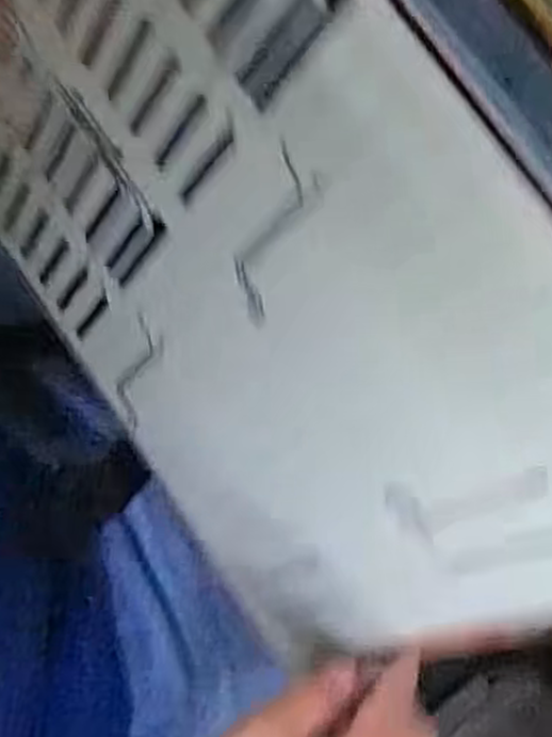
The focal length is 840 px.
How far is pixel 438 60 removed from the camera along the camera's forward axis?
0.239 meters

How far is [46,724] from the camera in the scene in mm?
540

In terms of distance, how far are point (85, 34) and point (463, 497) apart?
0.252 meters

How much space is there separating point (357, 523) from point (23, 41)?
27.1cm

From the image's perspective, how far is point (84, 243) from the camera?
438 millimetres

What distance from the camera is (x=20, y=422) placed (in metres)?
0.582

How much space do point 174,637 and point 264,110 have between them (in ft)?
1.191

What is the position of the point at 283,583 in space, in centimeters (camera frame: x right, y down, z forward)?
(0.5, 11.0, 46.0)

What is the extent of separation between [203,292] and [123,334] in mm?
85

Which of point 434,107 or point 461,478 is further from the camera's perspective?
point 461,478

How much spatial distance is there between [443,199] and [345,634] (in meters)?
0.253

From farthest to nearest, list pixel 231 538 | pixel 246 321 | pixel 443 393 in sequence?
pixel 231 538 → pixel 246 321 → pixel 443 393

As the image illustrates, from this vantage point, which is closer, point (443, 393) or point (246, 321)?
point (443, 393)

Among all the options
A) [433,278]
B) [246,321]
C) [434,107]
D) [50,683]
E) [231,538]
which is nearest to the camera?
[434,107]

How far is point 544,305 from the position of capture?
0.265 meters

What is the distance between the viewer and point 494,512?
326 millimetres

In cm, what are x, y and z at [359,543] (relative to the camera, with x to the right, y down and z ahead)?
(3.8, 7.6, 39.1)

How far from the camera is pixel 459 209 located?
0.866ft

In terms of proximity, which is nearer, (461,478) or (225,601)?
(461,478)

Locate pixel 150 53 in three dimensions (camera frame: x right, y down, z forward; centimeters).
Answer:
(-5.1, -12.9, 33.5)

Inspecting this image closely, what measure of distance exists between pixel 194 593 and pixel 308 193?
0.323m

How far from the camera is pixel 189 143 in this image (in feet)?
1.132

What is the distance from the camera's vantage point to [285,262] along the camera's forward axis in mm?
343
